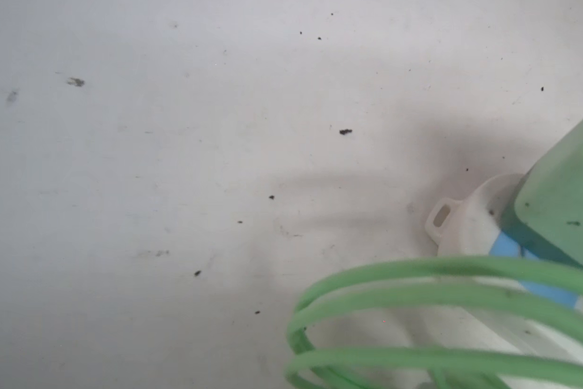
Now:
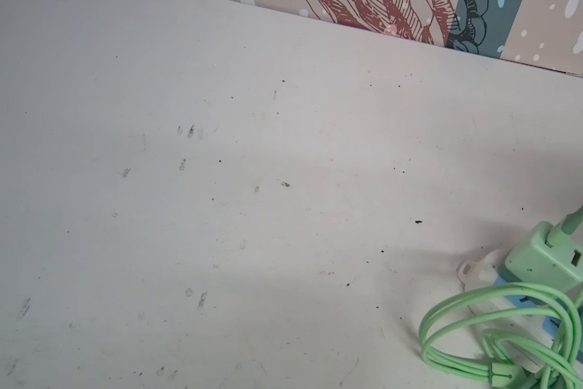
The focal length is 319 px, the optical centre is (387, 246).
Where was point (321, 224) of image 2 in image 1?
[147, 154]
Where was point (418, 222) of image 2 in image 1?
[344, 133]
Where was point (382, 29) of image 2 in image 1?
out of view
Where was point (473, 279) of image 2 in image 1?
[452, 238]
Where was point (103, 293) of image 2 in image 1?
out of view
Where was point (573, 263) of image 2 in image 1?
out of view
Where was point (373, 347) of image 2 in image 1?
out of view
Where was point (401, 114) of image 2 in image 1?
out of view
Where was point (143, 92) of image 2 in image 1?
out of view
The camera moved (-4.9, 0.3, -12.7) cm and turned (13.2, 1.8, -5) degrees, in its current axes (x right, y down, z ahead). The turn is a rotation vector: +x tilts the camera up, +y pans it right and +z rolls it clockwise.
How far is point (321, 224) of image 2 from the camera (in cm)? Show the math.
Same point in image 1: (147, 154)
Lens distortion: small, but non-square pixels can throw off triangulation
Depth ≈ 26.4 cm
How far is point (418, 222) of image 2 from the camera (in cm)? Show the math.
Same point in image 1: (344, 133)
Lens distortion: small, but non-square pixels can throw off triangulation
Depth ≈ 28.4 cm
